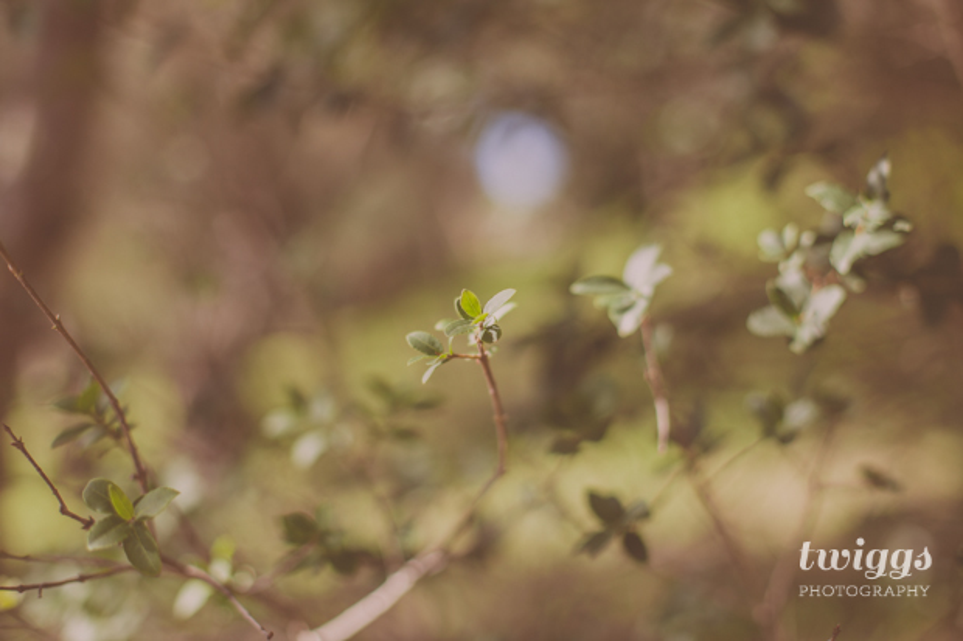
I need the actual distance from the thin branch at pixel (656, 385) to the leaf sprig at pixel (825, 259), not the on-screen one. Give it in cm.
7.5 cm

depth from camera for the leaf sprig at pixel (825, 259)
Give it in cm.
25.1 cm

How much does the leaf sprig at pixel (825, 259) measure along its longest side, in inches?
2.8 in

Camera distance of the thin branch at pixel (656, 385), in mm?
265 mm

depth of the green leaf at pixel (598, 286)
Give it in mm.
233 mm

